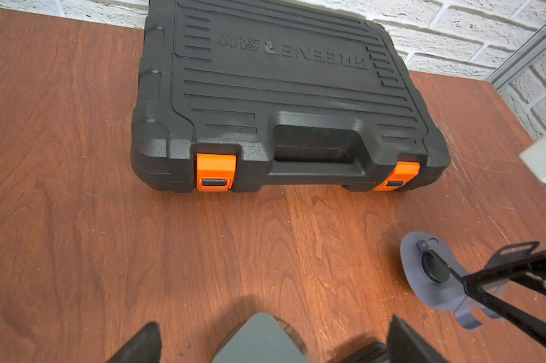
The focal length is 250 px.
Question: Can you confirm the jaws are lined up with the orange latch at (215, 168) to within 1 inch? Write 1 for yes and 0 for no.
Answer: 0

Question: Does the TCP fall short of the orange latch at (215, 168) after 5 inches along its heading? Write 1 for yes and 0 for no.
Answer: 1

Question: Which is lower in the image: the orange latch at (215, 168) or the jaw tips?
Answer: the jaw tips

